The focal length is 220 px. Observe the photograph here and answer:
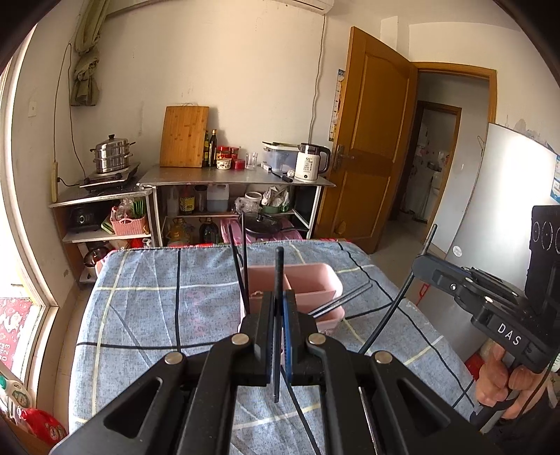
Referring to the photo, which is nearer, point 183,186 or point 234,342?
point 234,342

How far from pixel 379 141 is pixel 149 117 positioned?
5.557 feet

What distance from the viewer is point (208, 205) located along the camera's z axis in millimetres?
1469

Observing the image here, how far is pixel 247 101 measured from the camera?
129.3cm

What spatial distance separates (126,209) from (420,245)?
10.608ft

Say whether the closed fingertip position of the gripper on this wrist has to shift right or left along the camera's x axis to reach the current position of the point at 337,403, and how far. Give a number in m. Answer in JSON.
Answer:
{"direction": "right", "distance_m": 0.018}

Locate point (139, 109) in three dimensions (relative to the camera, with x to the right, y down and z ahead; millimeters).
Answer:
(-943, -902, 1046)

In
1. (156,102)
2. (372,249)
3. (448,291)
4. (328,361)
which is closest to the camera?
(328,361)

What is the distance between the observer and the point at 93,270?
970mm

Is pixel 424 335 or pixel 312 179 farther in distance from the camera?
pixel 312 179

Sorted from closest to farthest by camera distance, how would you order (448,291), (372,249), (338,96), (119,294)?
1. (448,291)
2. (119,294)
3. (338,96)
4. (372,249)

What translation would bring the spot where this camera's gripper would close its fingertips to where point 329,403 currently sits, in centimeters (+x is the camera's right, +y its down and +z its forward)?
(1.6, 1.3, -8.2)

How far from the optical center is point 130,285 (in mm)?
398

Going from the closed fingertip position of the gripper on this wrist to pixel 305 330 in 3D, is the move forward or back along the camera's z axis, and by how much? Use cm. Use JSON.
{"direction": "back", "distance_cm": 4.2}

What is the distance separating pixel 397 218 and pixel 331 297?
134.32 inches

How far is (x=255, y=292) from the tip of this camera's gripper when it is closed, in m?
0.202

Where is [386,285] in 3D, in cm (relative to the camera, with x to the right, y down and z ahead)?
(30.0, 12.1, 52.5)

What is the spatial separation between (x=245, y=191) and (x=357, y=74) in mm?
1246

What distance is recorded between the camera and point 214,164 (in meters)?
1.402

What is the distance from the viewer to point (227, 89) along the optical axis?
1.202 metres

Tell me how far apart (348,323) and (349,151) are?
1308 mm

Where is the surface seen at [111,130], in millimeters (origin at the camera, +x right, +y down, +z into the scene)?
(-1160, -777, 1022)

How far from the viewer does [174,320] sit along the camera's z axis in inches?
13.85

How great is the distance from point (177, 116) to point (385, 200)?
180.6 cm

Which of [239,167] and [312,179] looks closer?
[312,179]

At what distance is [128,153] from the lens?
991 millimetres

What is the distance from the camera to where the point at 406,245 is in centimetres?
241.7
